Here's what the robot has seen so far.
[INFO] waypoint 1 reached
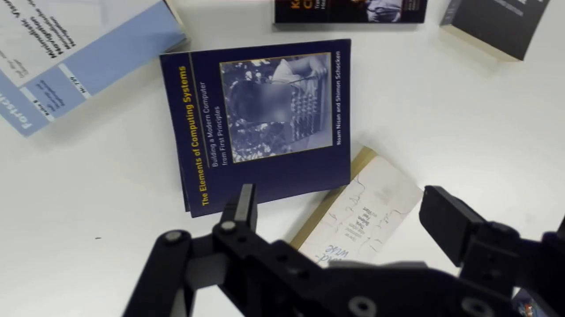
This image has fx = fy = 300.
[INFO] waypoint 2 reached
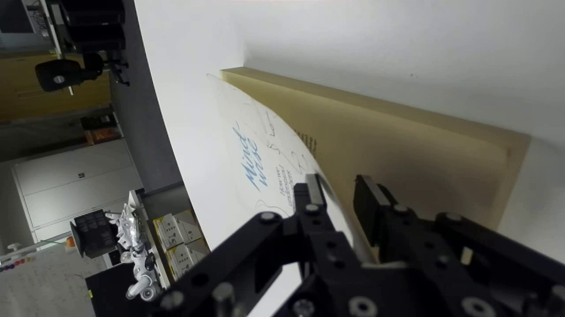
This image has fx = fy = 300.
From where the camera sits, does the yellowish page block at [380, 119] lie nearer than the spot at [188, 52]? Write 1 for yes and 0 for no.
1
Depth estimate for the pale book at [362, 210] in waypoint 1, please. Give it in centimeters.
50.7 centimetres
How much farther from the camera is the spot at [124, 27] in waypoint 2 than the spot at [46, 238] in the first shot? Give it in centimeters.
333.0 centimetres
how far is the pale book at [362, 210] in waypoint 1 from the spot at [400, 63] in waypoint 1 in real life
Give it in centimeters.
24.4 centimetres
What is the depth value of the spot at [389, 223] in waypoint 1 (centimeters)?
53.4 centimetres
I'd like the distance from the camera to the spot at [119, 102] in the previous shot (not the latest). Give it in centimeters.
37.8 centimetres
